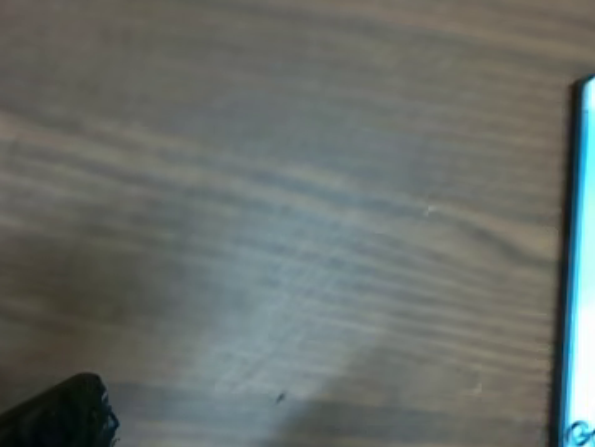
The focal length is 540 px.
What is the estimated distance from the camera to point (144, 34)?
0.176 meters

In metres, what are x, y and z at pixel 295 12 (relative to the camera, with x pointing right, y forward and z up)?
(0.000, 0.189, 0.074)

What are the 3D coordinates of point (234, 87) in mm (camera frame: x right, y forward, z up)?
(-20, 180, 44)

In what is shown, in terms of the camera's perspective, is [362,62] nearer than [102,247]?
No

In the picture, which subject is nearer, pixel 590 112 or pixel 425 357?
pixel 425 357

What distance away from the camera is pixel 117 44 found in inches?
6.82

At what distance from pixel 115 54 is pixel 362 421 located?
0.448 ft

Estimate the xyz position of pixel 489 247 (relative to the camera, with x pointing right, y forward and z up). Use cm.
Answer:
(7.1, 19.2, -0.9)

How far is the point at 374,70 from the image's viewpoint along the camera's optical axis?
0.193 m

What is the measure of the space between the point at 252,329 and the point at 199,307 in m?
0.017

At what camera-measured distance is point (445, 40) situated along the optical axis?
20.3 centimetres

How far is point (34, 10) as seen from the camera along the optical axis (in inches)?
6.66

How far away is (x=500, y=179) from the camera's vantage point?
0.198 meters

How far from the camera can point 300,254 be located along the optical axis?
17.5cm

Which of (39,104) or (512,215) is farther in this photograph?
(512,215)

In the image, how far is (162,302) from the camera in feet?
0.537

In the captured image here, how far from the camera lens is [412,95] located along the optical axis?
0.195 meters

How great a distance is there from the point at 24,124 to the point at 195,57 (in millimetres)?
53

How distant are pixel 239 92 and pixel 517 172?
0.108m

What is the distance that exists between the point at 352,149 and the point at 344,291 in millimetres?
48

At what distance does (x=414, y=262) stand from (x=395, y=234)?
0.012 meters
